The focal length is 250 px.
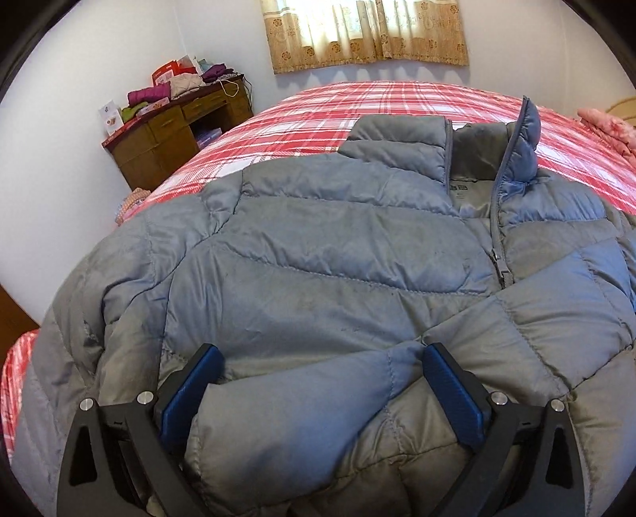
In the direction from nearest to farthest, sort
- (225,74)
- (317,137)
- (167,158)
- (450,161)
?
(450,161), (317,137), (167,158), (225,74)

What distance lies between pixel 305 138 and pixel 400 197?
0.248 metres

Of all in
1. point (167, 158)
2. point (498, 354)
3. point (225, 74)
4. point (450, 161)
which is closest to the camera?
point (498, 354)

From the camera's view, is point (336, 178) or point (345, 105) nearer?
point (336, 178)

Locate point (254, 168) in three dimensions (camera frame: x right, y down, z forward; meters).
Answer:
(-0.058, -0.092, 0.195)

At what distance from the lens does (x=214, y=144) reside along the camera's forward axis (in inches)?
18.10

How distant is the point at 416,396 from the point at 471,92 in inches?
39.96

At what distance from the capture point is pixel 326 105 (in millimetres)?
493

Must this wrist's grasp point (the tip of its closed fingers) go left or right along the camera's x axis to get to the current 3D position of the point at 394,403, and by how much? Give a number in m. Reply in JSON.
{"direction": "right", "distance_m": 0.027}

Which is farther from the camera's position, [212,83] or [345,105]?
[212,83]

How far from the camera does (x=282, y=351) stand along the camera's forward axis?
89 millimetres

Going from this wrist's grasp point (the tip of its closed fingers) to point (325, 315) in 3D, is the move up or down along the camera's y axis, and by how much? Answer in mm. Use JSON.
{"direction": "up", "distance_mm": 19}

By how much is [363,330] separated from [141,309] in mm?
94

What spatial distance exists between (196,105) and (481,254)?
72.53 inches

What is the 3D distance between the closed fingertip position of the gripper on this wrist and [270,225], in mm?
67

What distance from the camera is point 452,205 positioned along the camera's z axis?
14.2cm

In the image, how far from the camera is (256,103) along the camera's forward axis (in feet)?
5.800

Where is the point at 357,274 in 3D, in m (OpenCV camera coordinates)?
(0.016, 0.000, 0.105)

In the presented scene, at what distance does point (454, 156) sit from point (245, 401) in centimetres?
21.8

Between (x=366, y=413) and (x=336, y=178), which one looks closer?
(x=366, y=413)

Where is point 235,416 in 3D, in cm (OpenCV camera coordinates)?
(-2.6, 4.3, 6.2)

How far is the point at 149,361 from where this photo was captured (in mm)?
79

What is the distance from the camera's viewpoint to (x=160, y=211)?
0.159 meters

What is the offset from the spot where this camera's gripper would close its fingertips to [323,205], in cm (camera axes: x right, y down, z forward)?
(0.2, -7.5, 1.1)

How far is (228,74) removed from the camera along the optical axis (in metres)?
1.402

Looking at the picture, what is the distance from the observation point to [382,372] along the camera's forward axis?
8.0cm

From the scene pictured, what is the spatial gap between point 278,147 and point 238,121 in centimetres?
182.5
